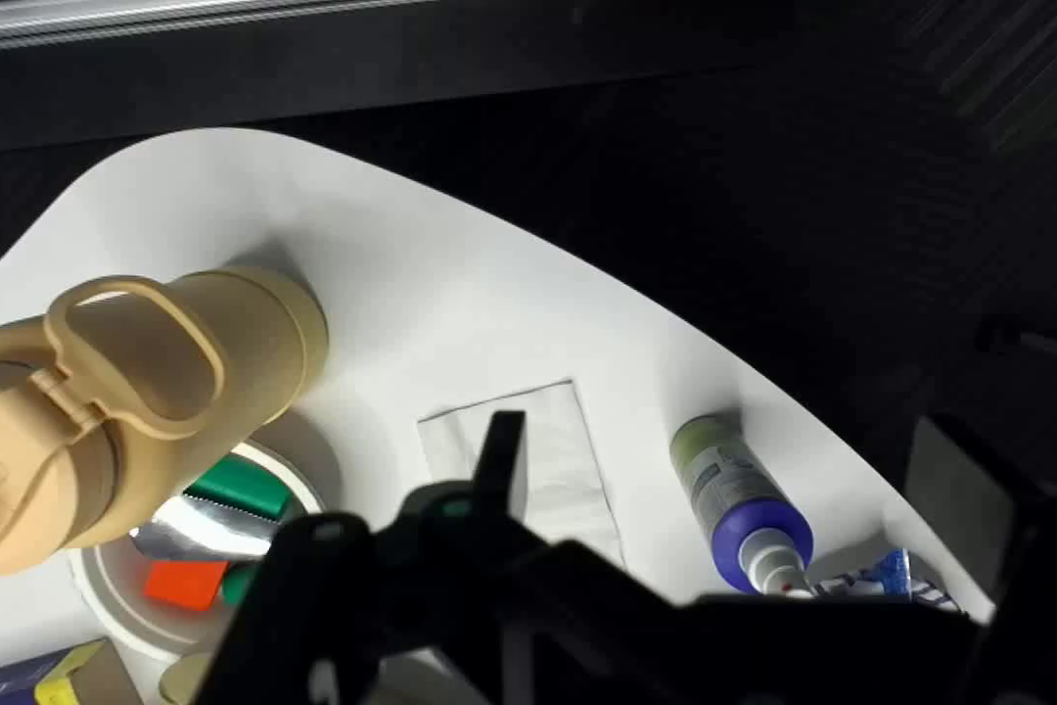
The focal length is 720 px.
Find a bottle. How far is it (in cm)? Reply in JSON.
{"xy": [115, 390], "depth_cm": 24.3}
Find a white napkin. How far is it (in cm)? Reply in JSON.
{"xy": [568, 512], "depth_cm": 50.2}
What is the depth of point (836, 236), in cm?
126.6
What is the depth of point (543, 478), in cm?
49.5
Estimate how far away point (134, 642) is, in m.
0.438
